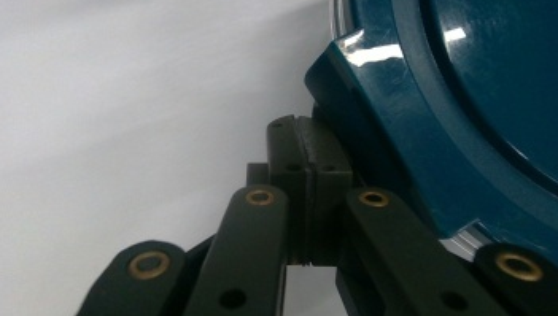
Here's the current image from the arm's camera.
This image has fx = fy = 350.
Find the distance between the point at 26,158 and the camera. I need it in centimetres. ~12.1 cm
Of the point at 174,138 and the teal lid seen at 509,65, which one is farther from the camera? the point at 174,138
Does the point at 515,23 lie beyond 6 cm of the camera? yes
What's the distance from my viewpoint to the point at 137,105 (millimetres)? ~131 mm
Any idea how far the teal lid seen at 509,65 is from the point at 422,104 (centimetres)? ~2.8 cm
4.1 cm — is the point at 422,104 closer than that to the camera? no
